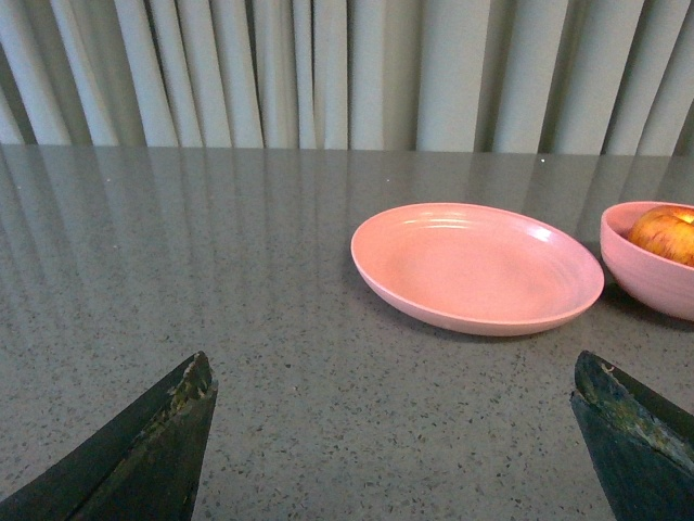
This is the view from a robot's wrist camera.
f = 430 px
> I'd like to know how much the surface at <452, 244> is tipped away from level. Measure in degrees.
Around 3 degrees
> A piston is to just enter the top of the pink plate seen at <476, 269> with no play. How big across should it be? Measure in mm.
Around 189 millimetres
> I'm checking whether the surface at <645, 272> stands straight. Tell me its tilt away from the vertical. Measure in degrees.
Around 16 degrees
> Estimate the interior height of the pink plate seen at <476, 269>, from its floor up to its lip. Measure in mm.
Around 23 millimetres
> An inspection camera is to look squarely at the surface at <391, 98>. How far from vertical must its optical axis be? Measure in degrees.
Around 87 degrees
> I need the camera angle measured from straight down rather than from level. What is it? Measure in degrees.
Around 62 degrees
